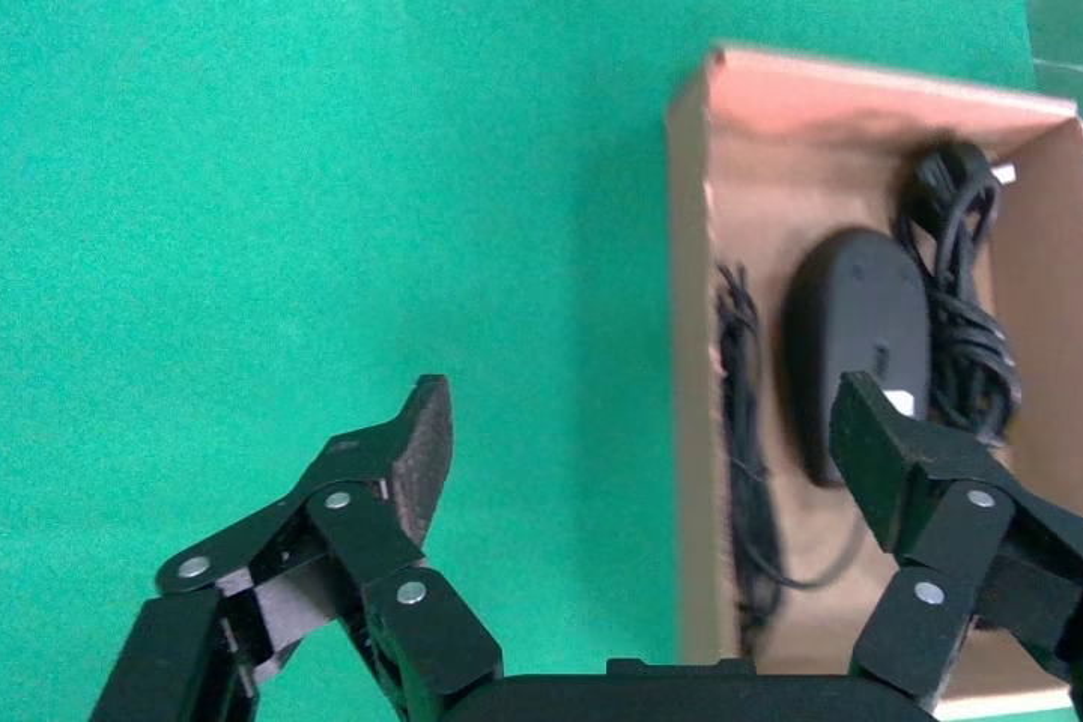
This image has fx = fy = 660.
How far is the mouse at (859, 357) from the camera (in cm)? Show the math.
True span ≈ 6.3 cm
Opposite edges: (778, 357), (928, 357)
Apparent span = 928 - 778 = 150 px
Distance from the camera = focal length · true span / apparent span = 660 · 6.3 / 150 = 27.7 cm
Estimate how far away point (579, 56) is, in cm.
27.8
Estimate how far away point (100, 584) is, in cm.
20.5
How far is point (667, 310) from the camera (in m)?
0.272
